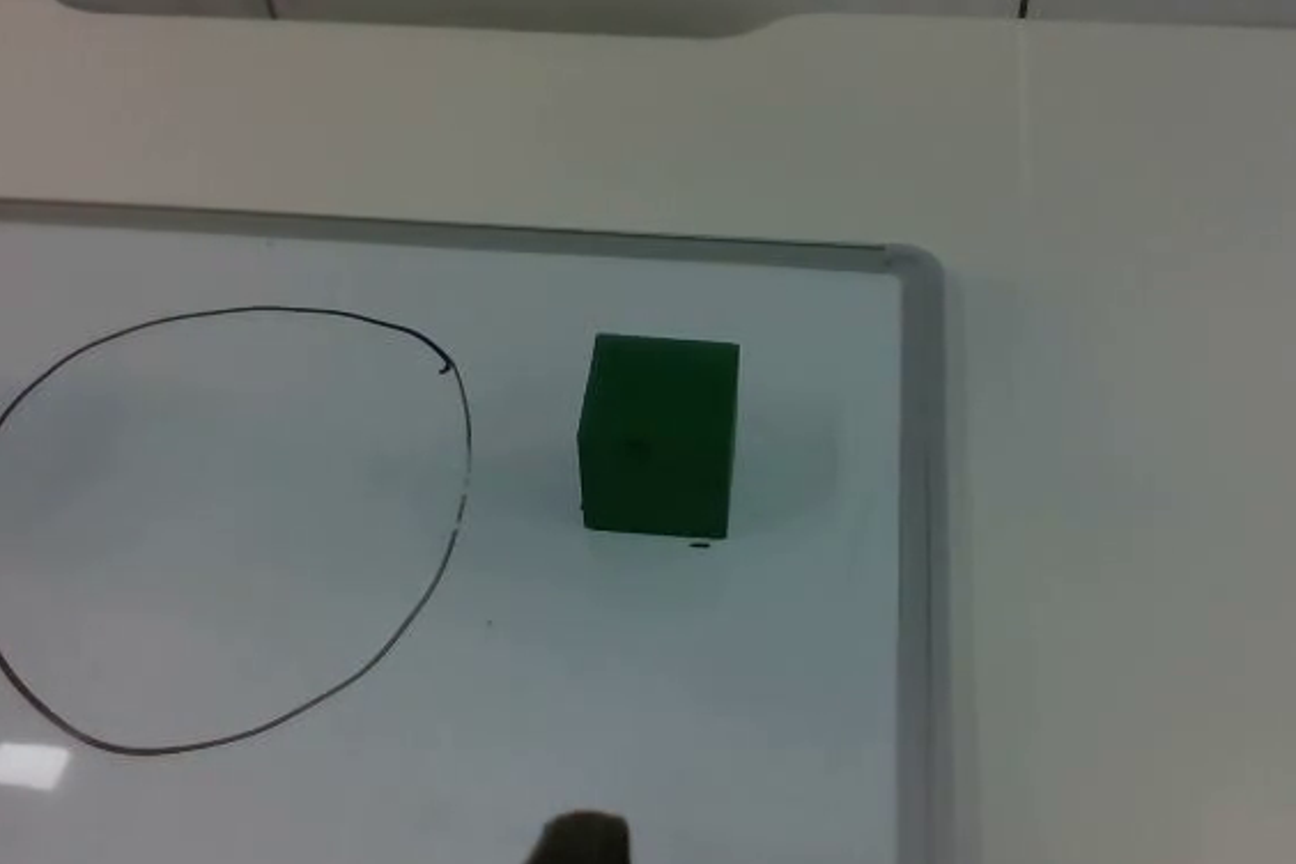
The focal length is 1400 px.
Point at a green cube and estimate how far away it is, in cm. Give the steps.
Position in the image: (658, 430)
Opposite edges: (649, 534), (663, 339)
Span in pixels = √((663 − 649)² + (534 − 339)²) = 196 px
Physical span ≈ 6.7 cm
Depth = focal length × physical span ÷ span in pixels = 1400 × 6.7 ÷ 196 = 47.9 cm
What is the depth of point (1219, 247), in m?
0.599
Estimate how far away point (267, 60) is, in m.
0.703
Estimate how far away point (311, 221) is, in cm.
61.2
